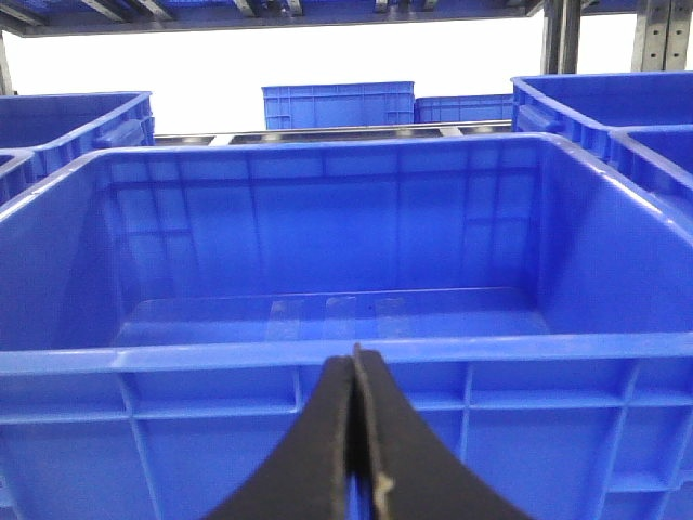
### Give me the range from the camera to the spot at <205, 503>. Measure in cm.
About 24.7 centimetres from the camera.

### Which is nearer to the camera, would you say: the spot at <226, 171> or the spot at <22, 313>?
That's the spot at <22, 313>.

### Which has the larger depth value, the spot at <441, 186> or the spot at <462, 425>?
Looks like the spot at <441, 186>.

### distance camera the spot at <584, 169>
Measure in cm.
That's 40.7 centimetres.

